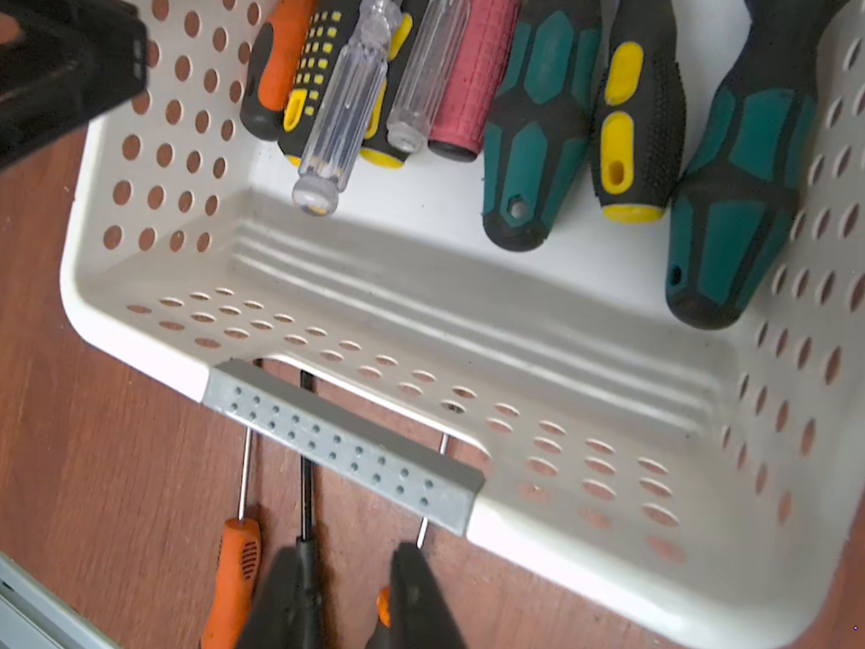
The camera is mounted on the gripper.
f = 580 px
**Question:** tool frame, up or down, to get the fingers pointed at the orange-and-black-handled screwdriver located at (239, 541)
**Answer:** down

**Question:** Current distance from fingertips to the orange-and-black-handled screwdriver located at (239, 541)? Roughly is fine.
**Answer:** 16 centimeters

